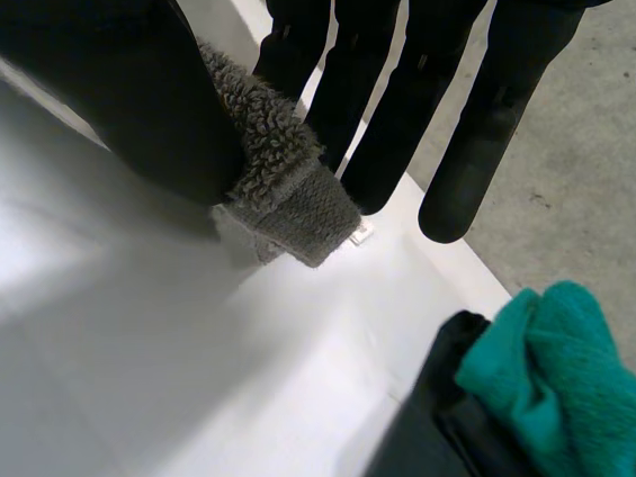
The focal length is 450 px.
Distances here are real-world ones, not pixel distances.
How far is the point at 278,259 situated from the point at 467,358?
0.126 meters

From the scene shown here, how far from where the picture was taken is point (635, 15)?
485mm

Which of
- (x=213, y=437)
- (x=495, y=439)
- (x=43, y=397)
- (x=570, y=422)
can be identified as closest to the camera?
(x=43, y=397)

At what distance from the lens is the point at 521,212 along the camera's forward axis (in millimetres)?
584

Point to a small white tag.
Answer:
(361, 231)

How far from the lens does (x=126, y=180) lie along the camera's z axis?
226 millimetres

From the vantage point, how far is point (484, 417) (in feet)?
0.812

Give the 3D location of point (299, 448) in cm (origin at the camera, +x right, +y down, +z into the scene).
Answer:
(-0.8, 9.5, 20.3)

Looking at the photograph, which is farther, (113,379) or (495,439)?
(495,439)

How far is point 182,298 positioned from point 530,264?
0.521m

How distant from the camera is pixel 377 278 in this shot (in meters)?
0.353

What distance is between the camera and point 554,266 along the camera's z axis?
1.918 feet

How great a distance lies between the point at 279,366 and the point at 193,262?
6.8 cm

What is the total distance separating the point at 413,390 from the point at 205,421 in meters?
0.154

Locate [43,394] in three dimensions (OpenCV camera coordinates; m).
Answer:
(-0.091, 0.051, 0.144)

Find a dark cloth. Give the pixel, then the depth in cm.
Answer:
(435,434), 25.2 cm

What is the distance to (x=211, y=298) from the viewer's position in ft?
0.721

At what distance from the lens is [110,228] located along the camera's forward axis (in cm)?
20.2

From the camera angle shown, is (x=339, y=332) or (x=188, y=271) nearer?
(x=188, y=271)
